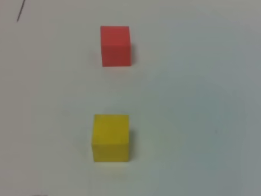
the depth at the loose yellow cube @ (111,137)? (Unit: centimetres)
Around 38.3 centimetres.

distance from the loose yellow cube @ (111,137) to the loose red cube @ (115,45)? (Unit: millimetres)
That's roughly 153 millimetres.

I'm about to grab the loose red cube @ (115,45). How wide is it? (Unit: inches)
I'd say 1.6 inches.

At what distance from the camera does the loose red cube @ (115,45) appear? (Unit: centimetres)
The loose red cube @ (115,45) sits about 47.6 centimetres away.

